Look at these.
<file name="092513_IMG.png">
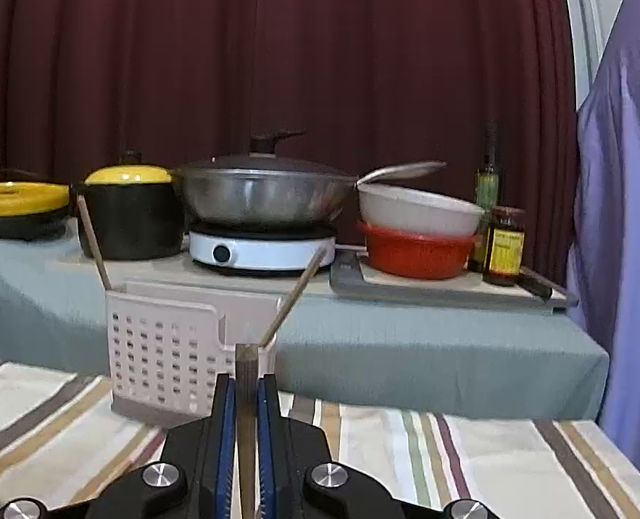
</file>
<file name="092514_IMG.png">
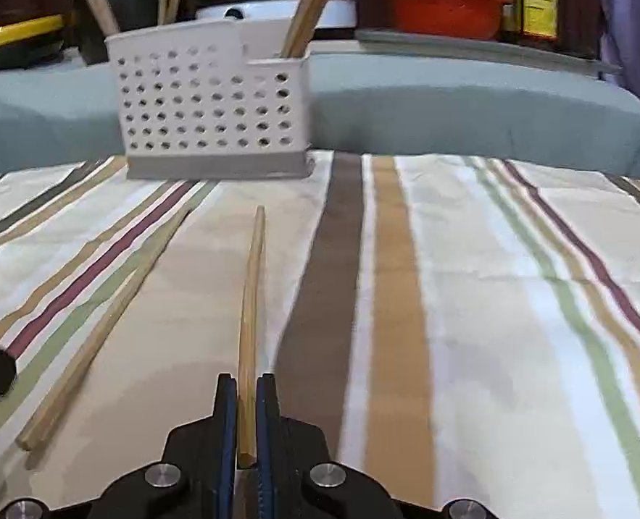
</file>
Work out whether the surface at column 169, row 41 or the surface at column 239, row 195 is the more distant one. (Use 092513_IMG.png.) surface at column 169, row 41
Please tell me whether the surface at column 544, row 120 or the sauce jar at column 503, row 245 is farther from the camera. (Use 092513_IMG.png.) surface at column 544, row 120
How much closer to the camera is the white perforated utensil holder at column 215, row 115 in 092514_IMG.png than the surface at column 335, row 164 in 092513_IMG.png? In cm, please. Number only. 71.1
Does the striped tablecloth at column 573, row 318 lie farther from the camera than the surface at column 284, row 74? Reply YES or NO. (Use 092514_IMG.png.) NO.
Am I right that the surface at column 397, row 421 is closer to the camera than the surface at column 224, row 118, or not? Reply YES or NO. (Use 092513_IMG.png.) YES.
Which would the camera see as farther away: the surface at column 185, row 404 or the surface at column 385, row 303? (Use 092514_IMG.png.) surface at column 385, row 303
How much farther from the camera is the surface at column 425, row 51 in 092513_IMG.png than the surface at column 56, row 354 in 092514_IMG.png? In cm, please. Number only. 83.2
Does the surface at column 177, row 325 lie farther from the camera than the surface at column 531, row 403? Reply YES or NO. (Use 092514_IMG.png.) YES.
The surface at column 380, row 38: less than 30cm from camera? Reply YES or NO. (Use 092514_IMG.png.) NO.
